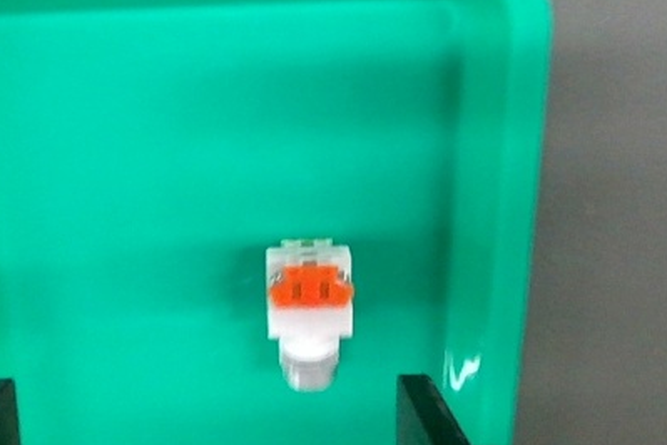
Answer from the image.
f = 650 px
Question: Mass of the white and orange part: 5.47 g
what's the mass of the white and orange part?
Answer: The white and orange part has a mass of 5.47 g.

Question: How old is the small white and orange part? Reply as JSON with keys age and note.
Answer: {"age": null, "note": "can't tell age from a photo"}

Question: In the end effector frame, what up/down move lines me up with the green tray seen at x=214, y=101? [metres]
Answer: Approximately 0.083 meters up.

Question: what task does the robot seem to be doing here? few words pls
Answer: Probably picking up a small part

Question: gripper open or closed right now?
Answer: Open

